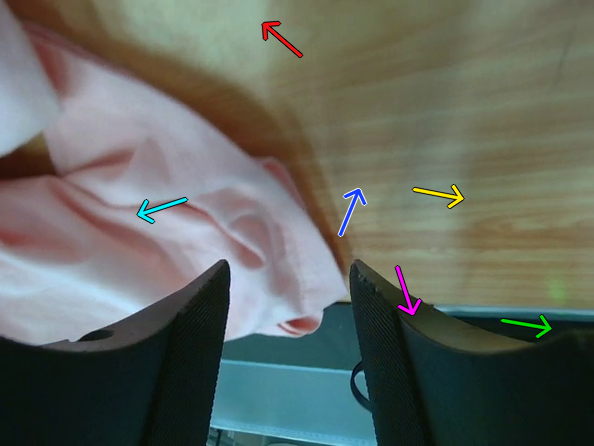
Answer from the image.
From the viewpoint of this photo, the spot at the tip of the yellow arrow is 14.4 centimetres away.
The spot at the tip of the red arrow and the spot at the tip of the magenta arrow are 9.0 centimetres apart.
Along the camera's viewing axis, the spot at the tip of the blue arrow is 15.0 centimetres out.
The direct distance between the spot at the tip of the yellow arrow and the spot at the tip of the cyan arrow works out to 13.9 centimetres.
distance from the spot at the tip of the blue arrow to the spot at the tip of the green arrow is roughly 15.2 centimetres
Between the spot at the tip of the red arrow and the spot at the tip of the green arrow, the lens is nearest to the spot at the tip of the red arrow.
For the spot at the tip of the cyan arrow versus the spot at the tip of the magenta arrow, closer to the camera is the spot at the tip of the magenta arrow.
